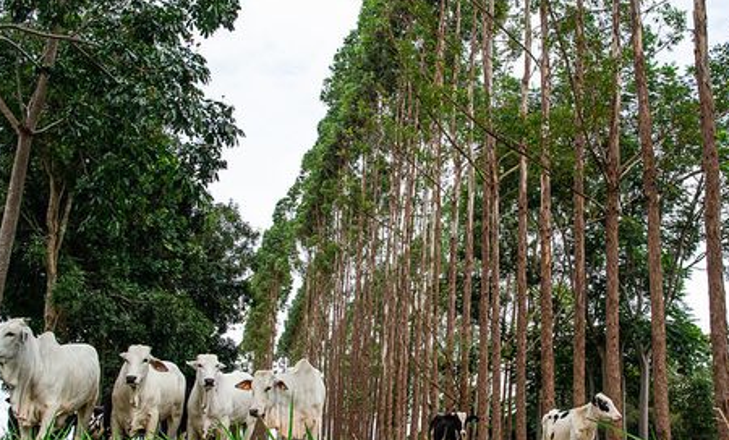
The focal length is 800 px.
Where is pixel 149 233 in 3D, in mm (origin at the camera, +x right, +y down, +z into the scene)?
(-5075, 324, 18825)

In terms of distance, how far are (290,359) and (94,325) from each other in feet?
141

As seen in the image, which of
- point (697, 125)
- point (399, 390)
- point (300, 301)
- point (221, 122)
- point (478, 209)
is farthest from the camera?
point (300, 301)

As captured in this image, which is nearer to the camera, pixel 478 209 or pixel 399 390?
pixel 399 390

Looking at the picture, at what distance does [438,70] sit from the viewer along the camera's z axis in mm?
24083

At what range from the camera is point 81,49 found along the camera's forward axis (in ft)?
38.3

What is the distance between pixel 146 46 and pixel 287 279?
38.1 metres

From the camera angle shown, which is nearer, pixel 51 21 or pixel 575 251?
pixel 51 21

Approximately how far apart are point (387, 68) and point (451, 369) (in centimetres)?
1238

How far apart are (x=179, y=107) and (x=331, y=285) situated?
3415 cm

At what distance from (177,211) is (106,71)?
8.56 m

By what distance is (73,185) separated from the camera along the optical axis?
17717 millimetres

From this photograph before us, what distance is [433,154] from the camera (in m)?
28.6

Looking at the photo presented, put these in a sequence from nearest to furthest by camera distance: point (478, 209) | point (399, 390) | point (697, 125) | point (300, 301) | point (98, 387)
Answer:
point (98, 387) < point (697, 125) < point (399, 390) < point (478, 209) < point (300, 301)

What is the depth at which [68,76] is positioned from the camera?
12036 millimetres

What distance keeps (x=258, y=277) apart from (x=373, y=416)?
16.2m

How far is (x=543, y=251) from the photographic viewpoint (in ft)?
52.9

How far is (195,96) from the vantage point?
38.1ft

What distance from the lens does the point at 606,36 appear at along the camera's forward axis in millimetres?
18819

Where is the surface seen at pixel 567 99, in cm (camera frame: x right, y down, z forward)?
(398, -237, 1568)

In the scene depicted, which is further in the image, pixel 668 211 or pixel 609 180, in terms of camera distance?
pixel 668 211

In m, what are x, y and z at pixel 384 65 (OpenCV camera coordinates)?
(0.73, -5.63, 28.92)

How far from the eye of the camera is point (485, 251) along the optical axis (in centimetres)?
1902
